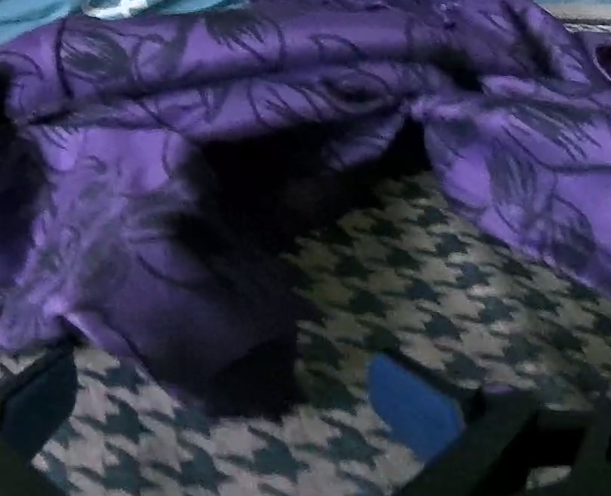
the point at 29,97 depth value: 10.1 inches
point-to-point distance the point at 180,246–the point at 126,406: 2.5 inches
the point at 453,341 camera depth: 8.4 inches
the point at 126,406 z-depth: 7.4 inches
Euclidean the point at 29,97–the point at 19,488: 9.6 inches
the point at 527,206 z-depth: 9.2 inches
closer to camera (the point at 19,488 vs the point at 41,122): the point at 19,488
